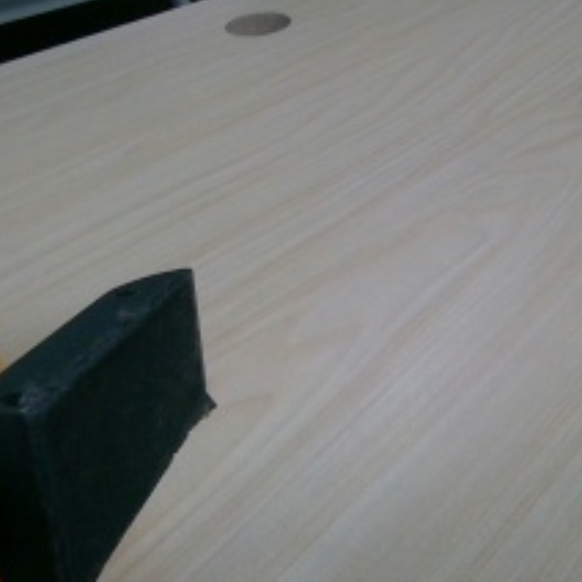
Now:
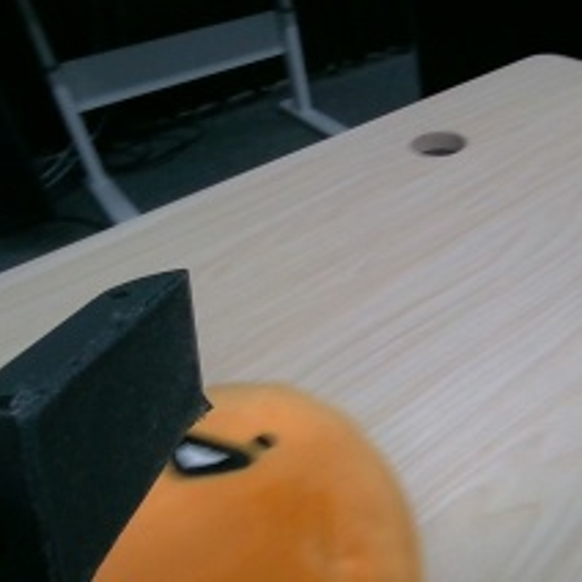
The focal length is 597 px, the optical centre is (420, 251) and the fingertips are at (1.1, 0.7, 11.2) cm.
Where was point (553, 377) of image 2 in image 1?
[326, 252]
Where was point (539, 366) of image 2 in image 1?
[313, 242]
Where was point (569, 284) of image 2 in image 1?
[370, 155]
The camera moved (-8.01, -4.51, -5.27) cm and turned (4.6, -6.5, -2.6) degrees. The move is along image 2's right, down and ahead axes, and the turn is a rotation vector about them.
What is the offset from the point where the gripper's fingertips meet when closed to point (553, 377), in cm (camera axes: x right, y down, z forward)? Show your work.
In image 1: (326, 252)
Lens distortion: small
Corrected for the turn = (326, 252) rotated by (-4.6, 6.5, 2.6) degrees = (393, 297)
Disparity in x = 393 - 553 = -160 px
Pixels from centre = 393 - 420 = -27 px
Depth = (focal length * move right - pixels from centre * move ahead) / disparity = (597 * (-8.01) - (-27) * (-5.27)) / (-160) = (-4781.97 - 142.29) / (-160) = -4924.26 / (-160) = 30.8 cm
Right of the camera = (x - centre x) * depth / focal length = (553 - 420) * 30.8 / 597 = 6.9 cm
Down from the camera = (y - centre y) * depth / focal length = (377 - 251) * 30.8 / 597 = 6.5 cm
From the fingertips = (right, down, depth) - fingertips = (6.9, 6.5, 30.8) - (1.1, 0.7, 11.2) = (5.8, 5.8, 19.6) cm
Between the fingers? no
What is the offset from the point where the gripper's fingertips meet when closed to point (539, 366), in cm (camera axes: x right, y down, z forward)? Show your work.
In image 1: (313, 242)
Lens distortion: small
Corrected for the turn = (313, 242) rotated by (-4.6, 6.5, 2.6) degrees = (381, 287)
Disparity in x = 381 - 539 = -158 px
Pixels from centre = 381 - 420 = -39 px
Depth = (focal length * move right - pixels from centre * move ahead) / disparity = (597 * (-8.01) - (-39) * (-5.27)) / (-158) = (-4781.97 - 205.53) / (-158) = -4987.5 / (-158) = 31.6 cm
Right of the camera = (x - centre x) * depth / focal length = (539 - 420) * 31.6 / 597 = 6.3 cm
Down from the camera = (y - centre y) * depth / focal length = (366 - 251) * 31.6 / 597 = 6.1 cm
From the fingertips = (right, down, depth) - fingertips = (6.3, 6.1, 31.6) - (1.1, 0.7, 11.2) = (5.2, 5.4, 20.4) cm
Between the fingers? no
